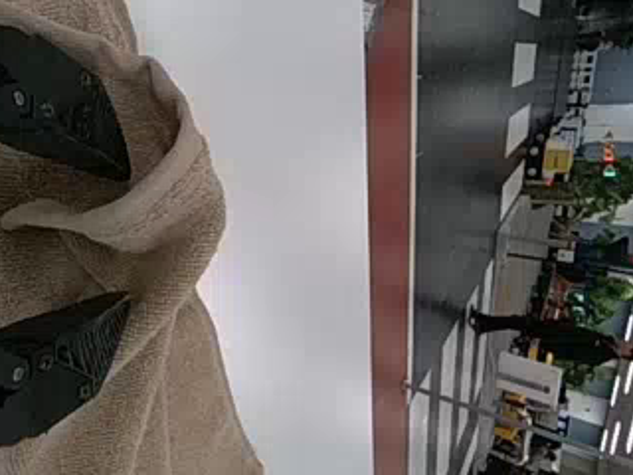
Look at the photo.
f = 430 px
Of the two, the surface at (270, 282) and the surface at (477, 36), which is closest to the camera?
the surface at (270, 282)
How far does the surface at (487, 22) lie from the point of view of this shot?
about 4.31 m
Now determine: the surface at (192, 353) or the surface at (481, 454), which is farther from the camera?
the surface at (481, 454)
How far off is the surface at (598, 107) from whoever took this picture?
about 12.53 m
